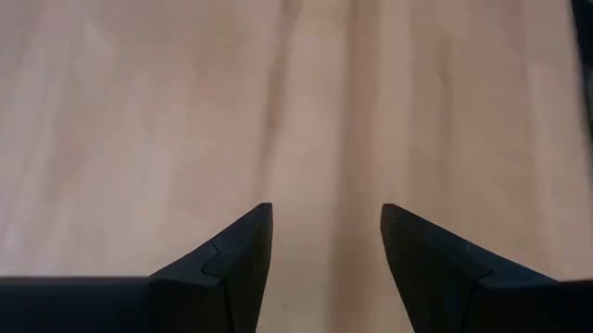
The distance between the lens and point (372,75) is 201 millimeters.
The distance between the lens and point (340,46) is 203 millimeters.
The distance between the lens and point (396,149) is 190 millimeters.
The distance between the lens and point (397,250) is 91 millimeters.
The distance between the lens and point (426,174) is 190 millimeters.
